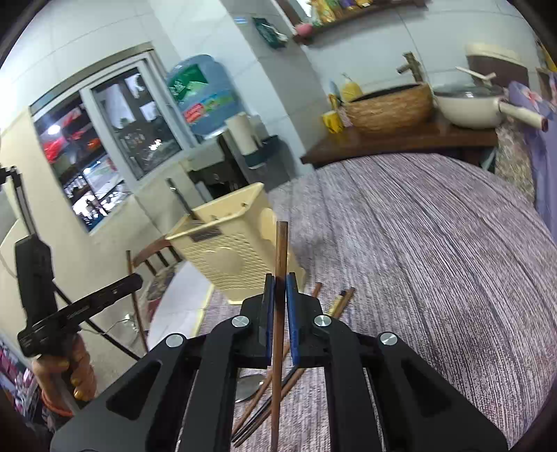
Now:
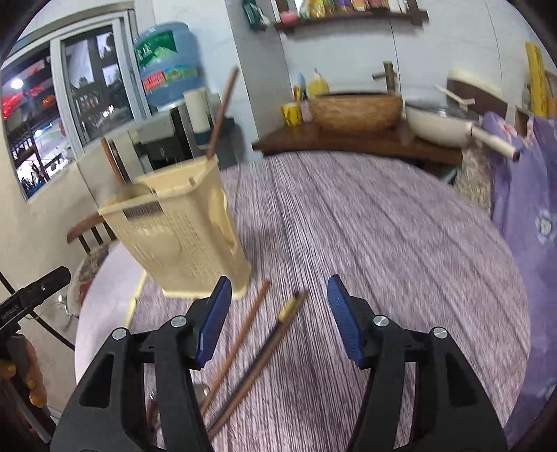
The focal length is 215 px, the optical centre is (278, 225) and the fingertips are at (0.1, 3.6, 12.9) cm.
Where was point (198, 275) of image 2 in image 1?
[259, 285]
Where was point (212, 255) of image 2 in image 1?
[269, 266]
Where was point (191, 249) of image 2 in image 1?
[250, 263]
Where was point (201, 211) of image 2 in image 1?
[254, 230]
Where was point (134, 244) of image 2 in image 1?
[201, 263]
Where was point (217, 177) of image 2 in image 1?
[264, 199]
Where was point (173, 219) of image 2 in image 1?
[232, 239]
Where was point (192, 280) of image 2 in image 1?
[254, 289]
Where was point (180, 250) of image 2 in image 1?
[241, 265]
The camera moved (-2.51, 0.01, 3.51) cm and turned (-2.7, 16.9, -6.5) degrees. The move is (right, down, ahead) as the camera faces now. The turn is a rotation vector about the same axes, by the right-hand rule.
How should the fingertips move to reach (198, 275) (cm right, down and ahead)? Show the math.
Same point in image 1: (259, 285)
Lens distortion: too large to triangulate
Depth ≈ 22.8 cm
Right of the camera ≈ -9.1 cm
Down from the camera ≈ 5.8 cm
From the fingertips = (right, down, depth) − fingertips = (-9.1, 5.8, 22.8) − (0.1, 3.6, 12.9) = (-9.2, 2.2, 9.9) cm
If I closed now, would that point be between the fingertips? no
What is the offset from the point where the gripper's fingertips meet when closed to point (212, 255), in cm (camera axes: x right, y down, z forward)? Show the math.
Same point in image 1: (269, 266)
Lens distortion: too large to triangulate
Depth ≈ 20.3 cm
Right of the camera ≈ -6.5 cm
Down from the camera ≈ 3.0 cm
From the fingertips = (right, down, depth) − fingertips = (-6.5, 3.0, 20.3) − (0.1, 3.6, 12.9) = (-6.6, -0.6, 7.4) cm
If I closed now, would that point be between the fingertips? no
